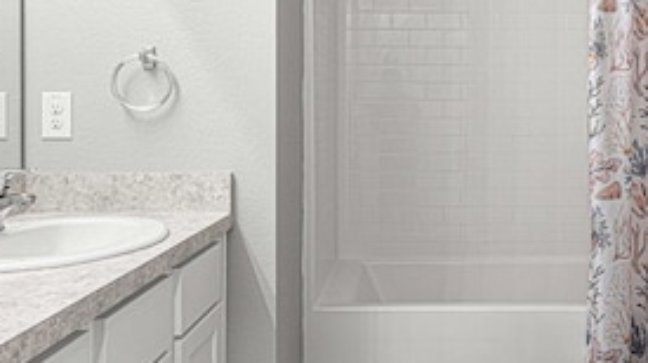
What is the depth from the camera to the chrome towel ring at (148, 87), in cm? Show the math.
Opposite edges: (126, 57), (160, 115)
Physical size across the line of sight ≈ 17.0 cm
Size in pixels = √((160 - 126)² + (115 - 57)²) = 67 px
Focal length ≈ 850 px
Distance = focal length × physical size / size in pixels = 850 × 17.0 / 67 = 215.7 cm
